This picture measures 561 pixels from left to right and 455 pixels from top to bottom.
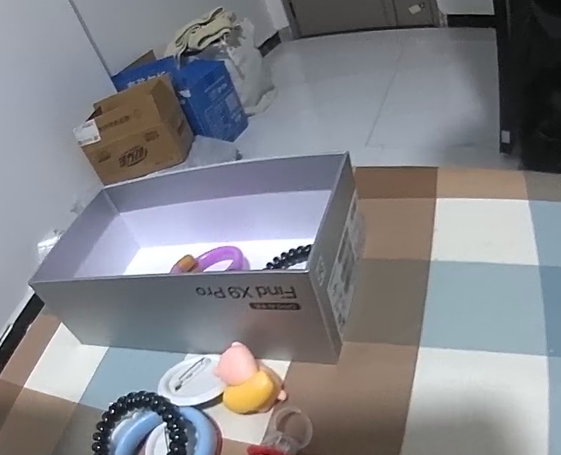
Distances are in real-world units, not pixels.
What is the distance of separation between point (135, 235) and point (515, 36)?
1.638ft

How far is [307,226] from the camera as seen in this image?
278 mm

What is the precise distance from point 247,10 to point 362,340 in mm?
2323

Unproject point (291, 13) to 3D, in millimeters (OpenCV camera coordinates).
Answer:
(57, -1302, 2382)

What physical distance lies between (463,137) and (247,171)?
105.7 centimetres

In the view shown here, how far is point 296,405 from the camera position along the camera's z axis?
0.190m

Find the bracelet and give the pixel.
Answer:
(138, 446)

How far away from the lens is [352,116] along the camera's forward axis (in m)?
1.411

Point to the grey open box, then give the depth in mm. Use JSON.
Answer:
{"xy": [205, 302], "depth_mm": 198}

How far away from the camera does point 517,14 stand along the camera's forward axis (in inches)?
16.49

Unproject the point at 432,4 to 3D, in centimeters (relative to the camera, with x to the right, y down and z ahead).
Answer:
(78.8, -127.9, 207.1)

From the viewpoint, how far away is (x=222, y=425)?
0.632 ft

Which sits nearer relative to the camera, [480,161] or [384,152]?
[480,161]

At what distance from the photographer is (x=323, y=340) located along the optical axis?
194 millimetres

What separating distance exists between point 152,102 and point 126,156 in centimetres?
17.9

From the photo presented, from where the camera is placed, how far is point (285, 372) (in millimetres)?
208

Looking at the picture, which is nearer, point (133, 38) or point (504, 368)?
point (504, 368)

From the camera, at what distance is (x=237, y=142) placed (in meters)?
1.472

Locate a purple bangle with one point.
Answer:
(217, 257)

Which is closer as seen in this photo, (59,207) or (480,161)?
(480,161)
